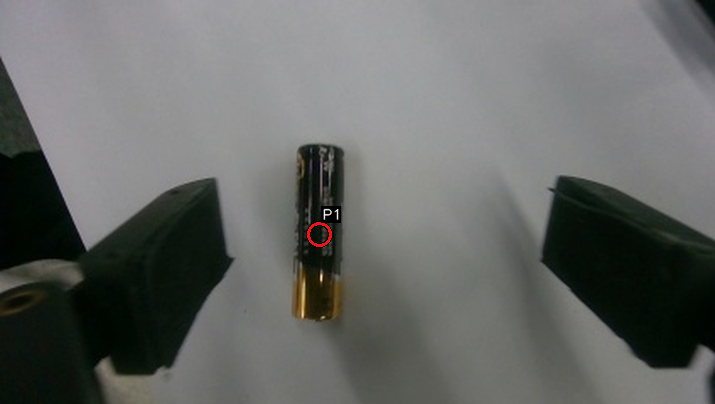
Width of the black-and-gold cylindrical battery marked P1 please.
1.2 cm.
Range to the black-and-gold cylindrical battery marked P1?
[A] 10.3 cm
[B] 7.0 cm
A
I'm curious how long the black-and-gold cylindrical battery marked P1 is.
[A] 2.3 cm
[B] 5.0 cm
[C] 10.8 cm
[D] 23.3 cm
B
